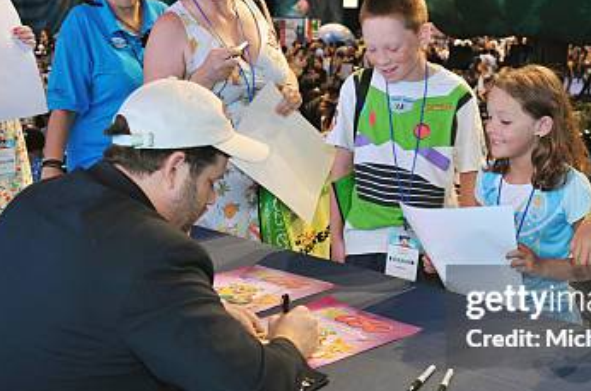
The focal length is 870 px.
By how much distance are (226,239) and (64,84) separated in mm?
767

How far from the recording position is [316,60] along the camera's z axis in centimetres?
1275

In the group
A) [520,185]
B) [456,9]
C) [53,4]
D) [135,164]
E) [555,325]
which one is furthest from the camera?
[53,4]

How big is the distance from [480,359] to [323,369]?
0.29m

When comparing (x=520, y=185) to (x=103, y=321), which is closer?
(x=103, y=321)

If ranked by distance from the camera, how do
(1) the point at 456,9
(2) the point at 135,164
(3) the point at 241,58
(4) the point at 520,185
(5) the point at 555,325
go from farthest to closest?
(3) the point at 241,58 > (4) the point at 520,185 > (5) the point at 555,325 > (2) the point at 135,164 > (1) the point at 456,9

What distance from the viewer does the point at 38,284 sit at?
132 cm

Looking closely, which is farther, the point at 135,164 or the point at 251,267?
the point at 251,267

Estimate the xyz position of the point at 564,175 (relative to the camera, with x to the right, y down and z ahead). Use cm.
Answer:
(64, -5, 203)

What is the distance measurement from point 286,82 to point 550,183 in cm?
87

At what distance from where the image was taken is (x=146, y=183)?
1.45 m

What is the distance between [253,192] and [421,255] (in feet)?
1.75

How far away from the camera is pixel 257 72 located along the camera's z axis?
253 centimetres

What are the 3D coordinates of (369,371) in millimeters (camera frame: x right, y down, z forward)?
(131, 310, 1527)

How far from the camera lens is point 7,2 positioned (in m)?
2.71

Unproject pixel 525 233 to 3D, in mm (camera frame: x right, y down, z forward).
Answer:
(542, 89, 2025)

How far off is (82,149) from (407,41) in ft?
3.66

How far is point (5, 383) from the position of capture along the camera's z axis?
1.31m

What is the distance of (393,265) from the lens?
2101 millimetres

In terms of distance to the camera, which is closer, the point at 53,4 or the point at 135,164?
the point at 135,164

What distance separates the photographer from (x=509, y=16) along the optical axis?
3.75 feet

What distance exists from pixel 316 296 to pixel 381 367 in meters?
0.40

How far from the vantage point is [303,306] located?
1.75m
